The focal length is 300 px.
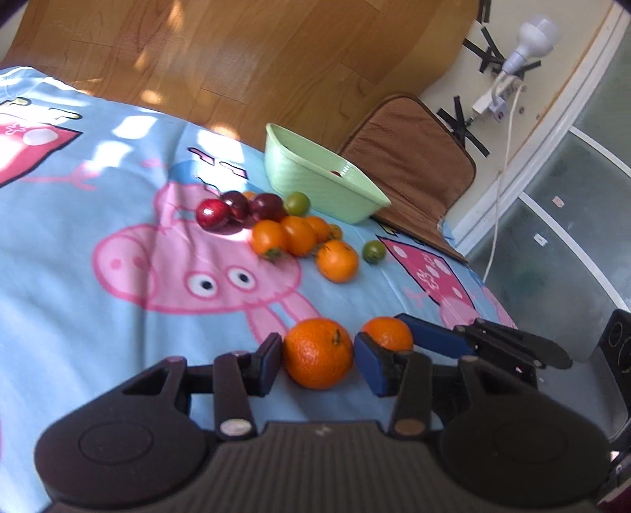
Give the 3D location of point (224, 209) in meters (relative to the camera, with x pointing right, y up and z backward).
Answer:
(-0.073, 0.046, -0.209)

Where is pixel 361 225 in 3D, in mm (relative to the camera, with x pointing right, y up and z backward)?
(55, 64, -411)

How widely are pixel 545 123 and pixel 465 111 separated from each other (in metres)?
0.338

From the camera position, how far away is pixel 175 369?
81 mm

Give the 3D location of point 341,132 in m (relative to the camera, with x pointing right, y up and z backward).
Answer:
(0.036, 0.264, -0.517)

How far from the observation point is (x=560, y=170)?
57.6cm

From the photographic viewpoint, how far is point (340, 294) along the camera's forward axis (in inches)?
9.78

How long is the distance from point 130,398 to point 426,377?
0.280 ft

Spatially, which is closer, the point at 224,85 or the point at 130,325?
the point at 130,325

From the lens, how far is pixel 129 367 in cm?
10.6

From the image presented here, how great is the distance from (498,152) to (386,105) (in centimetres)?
40.6

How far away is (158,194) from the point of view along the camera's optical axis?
7.99 inches

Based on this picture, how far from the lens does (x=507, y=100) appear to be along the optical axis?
1.654 feet

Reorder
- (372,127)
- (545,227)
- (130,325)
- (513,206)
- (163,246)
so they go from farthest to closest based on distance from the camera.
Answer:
(513,206)
(545,227)
(372,127)
(163,246)
(130,325)

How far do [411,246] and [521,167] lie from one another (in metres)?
0.519

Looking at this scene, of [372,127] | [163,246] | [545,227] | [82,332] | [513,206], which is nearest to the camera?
[82,332]

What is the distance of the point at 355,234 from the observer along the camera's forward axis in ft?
1.221

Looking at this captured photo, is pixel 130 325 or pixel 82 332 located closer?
pixel 82 332

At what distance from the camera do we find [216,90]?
0.389 metres

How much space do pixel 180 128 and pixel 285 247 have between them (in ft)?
0.829

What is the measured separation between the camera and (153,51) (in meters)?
0.299

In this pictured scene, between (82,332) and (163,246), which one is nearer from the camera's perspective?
(82,332)

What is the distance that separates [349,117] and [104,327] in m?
0.522
